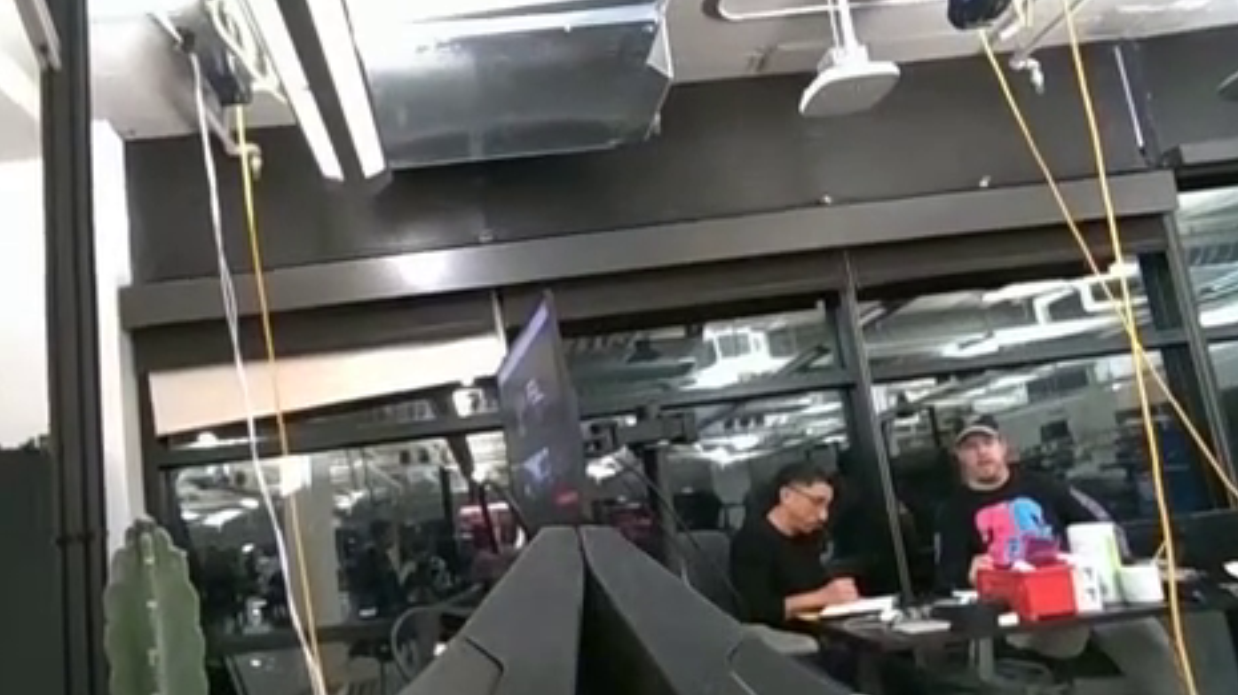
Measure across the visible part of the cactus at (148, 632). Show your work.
True size ≈ 6.7 cm
Opposite edges: (106, 636), (201, 627)
Size in pixels = √((201 − 106)² + (636 − 627)²) = 95 px
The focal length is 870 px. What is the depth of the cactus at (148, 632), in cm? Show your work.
Depth = focal length × true size ÷ size in pixels = 870 × 6.7 ÷ 95 = 61.4 cm
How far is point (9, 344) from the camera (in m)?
3.613
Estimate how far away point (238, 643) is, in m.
3.915
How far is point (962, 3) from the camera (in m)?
3.352
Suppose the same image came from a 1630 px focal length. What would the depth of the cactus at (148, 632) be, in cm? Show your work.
Depth = focal length × true size ÷ size in pixels = 1630 × 6.7 ÷ 95 = 115.0 cm
